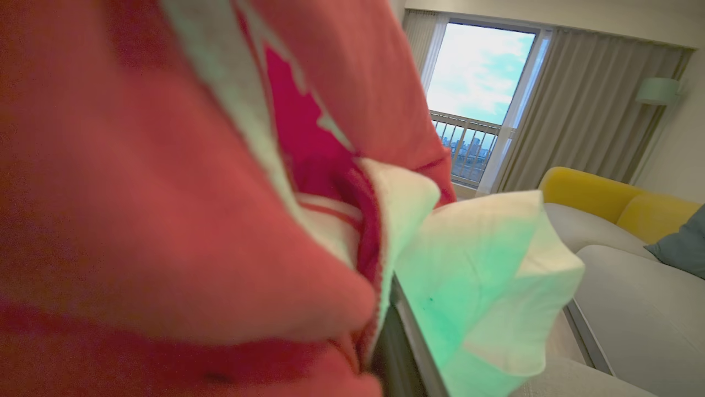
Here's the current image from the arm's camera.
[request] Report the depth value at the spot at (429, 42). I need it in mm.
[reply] 3528 millimetres
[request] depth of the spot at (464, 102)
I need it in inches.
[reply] 145.2 inches
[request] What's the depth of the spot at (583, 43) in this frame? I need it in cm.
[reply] 304.2 centimetres
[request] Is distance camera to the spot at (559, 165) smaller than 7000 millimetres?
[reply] Yes
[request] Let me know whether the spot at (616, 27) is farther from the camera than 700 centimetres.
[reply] No
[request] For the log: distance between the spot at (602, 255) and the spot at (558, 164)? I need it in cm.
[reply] 250.3 centimetres
